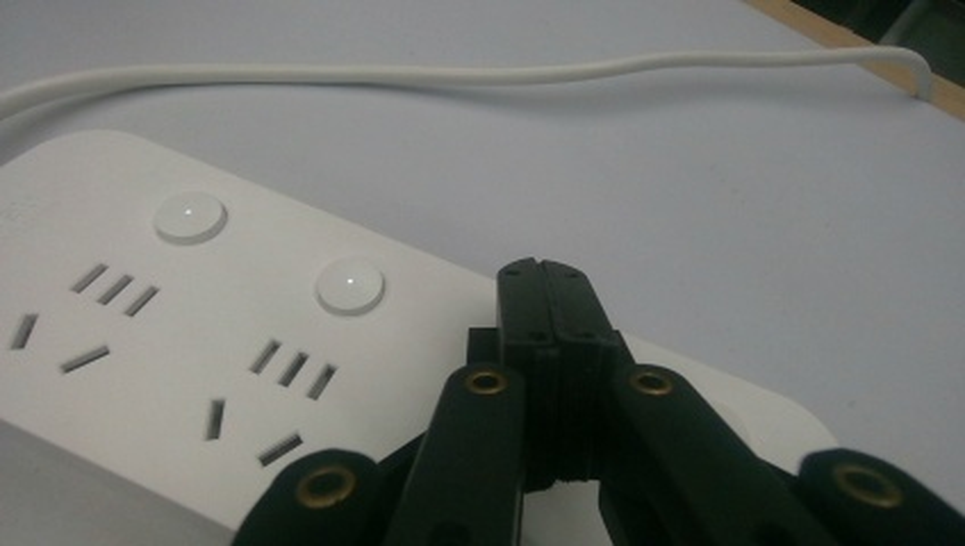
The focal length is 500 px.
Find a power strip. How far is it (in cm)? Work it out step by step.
Position in the image: (233, 335)
Edge pixels: (150, 488), (268, 192)
Apparent span = sqrt((268 - 150)^2 + (488 - 192)^2) = 319 px
True span ≈ 6.9 cm
Depth = focal length * true span / apparent span = 500 * 6.9 / 319 = 10.8 cm
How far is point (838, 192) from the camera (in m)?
0.21
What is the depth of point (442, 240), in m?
0.17
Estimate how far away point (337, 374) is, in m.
0.10
